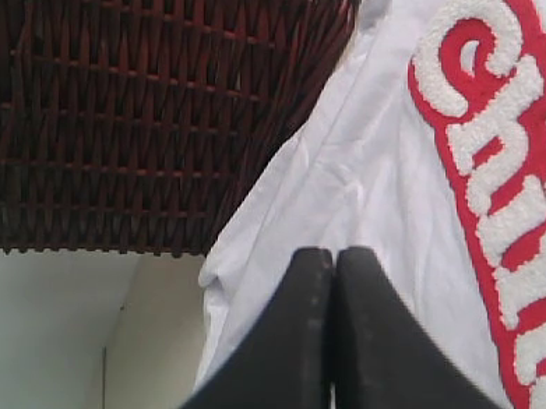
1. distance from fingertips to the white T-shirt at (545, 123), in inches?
7.6
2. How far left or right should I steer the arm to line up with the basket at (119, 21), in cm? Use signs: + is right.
-13.2
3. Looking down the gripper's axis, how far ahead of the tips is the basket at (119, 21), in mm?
333
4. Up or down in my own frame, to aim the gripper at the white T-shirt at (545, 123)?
down
